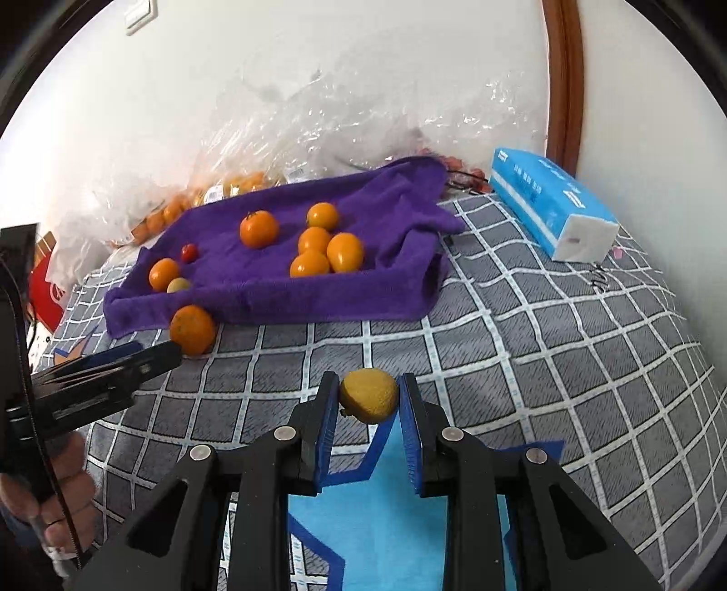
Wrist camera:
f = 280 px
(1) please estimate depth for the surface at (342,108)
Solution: Roughly 33.3cm.
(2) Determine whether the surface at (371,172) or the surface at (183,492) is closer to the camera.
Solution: The surface at (183,492).
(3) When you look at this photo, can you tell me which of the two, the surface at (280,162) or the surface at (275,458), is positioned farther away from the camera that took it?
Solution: The surface at (280,162).
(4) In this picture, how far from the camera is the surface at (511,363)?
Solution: Roughly 15.4cm.
